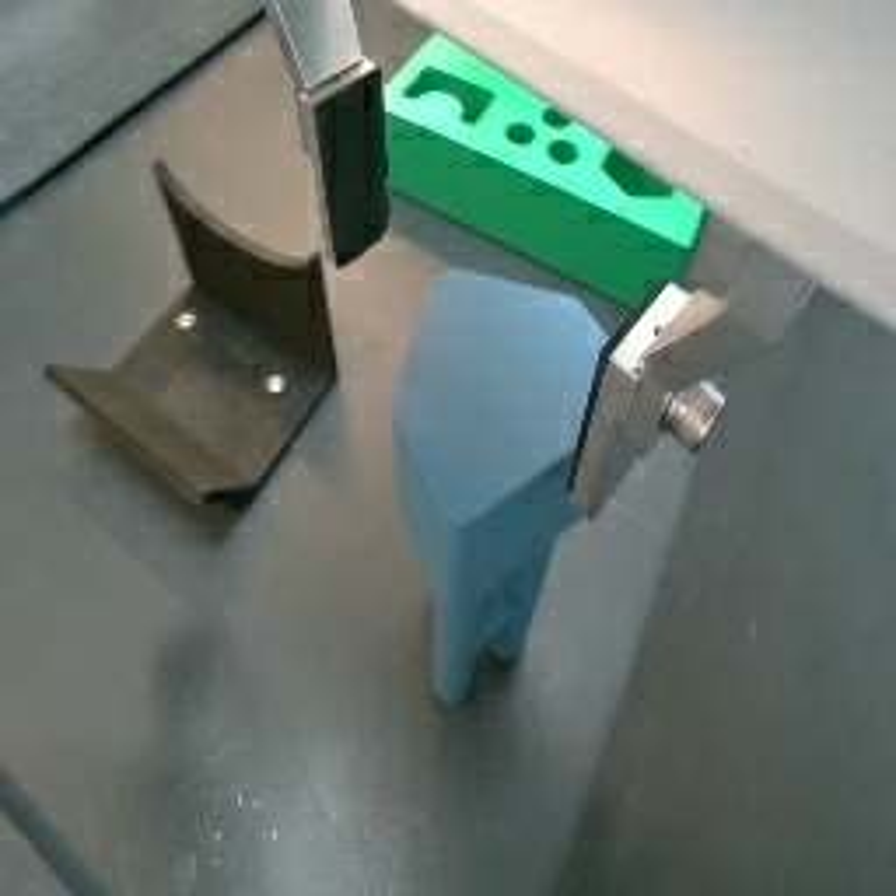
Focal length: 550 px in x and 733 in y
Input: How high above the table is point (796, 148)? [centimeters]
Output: 22.6 cm
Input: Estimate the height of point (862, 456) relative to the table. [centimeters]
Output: 6.7 cm
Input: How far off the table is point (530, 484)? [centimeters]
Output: 14.7 cm
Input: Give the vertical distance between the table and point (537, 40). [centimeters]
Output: 22.4 cm
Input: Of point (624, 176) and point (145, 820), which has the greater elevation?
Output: Point (624, 176)
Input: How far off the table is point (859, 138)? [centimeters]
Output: 22.9 cm
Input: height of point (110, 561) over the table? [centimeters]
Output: 0.0 cm
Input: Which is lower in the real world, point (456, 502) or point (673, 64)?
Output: Point (456, 502)
